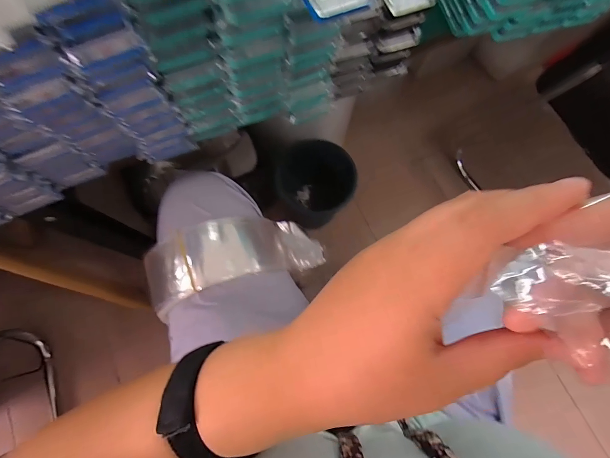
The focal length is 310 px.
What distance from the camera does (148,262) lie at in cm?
44.0

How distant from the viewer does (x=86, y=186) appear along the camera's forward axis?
26.38 inches

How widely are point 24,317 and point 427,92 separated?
5.649ft

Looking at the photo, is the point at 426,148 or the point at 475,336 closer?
the point at 475,336

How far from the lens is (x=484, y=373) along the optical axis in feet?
0.411

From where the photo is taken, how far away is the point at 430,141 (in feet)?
3.411

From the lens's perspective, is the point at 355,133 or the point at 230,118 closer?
the point at 230,118

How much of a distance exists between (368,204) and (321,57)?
73.6 centimetres

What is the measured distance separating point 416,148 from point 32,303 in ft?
4.935

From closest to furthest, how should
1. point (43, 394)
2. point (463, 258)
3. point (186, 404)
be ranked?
point (463, 258) < point (186, 404) < point (43, 394)

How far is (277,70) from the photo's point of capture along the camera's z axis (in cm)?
33.0

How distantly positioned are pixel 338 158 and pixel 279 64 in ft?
2.019

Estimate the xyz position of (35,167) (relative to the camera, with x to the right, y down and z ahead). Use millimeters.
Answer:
(-291, -67, 340)

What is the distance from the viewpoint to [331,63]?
36.3cm

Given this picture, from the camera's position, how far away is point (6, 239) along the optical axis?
60.8 centimetres

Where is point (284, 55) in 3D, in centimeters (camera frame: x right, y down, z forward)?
(-2.0, -17.3, 31.3)

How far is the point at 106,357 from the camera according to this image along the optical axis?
1.019 metres

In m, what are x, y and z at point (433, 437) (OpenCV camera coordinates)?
(0.085, 0.137, 0.207)

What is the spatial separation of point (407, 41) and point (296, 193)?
69.6 centimetres

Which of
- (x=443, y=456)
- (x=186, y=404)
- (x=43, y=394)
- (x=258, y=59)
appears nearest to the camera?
(x=186, y=404)

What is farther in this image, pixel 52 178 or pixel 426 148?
pixel 426 148

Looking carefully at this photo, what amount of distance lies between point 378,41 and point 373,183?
2.308 ft

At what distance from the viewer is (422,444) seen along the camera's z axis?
20.5cm
